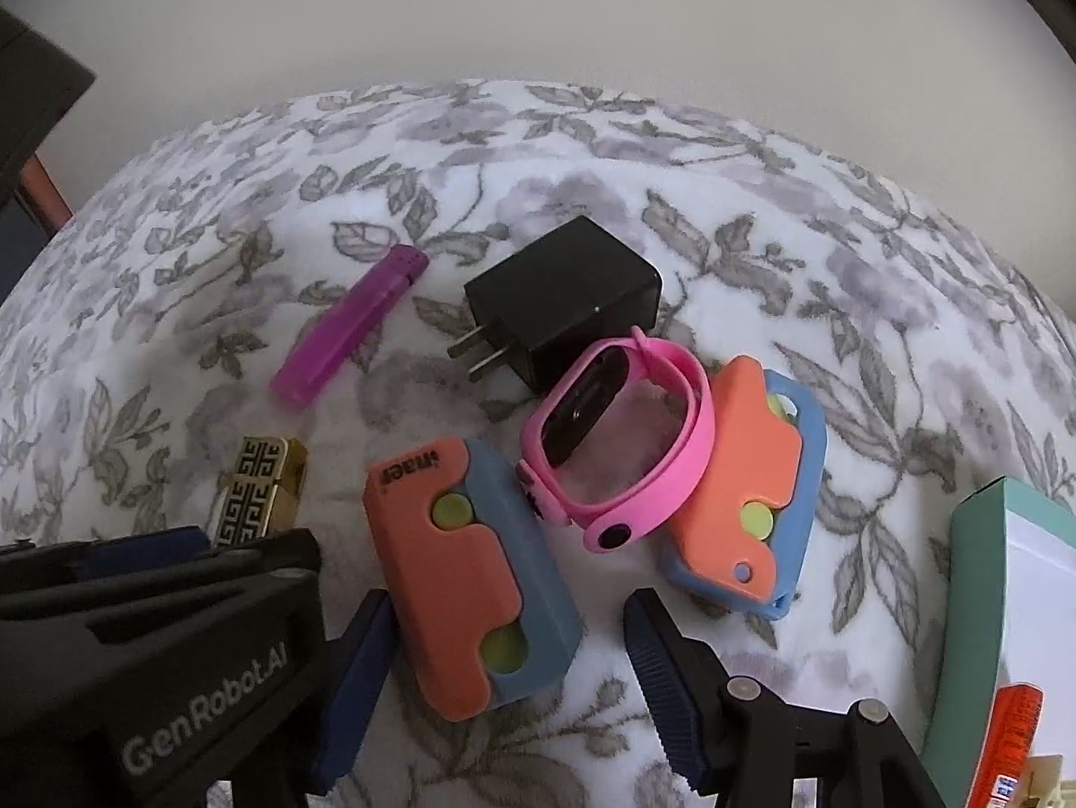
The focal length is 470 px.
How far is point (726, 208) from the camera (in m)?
0.180
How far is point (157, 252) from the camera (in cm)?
23.7
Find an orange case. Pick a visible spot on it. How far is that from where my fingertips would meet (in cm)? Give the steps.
Where the fingertips would meet: pixel (510, 603), depth: about 12.9 cm
Orange case: pixel (466, 586), depth: about 10.7 cm
Ahead = object depth - fingertip depth = 10.7 - 12.9 = -2.2 cm
Right of the fingertips: about -1.0 cm
Down from the fingertips: about -1.0 cm
Distance = sqrt(ahead^2 + right^2 + down^2) = sqrt((-2.2)^2 + (-1.0)^2 + (-1.0)^2) = 2.6 cm
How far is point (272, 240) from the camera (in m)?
0.209
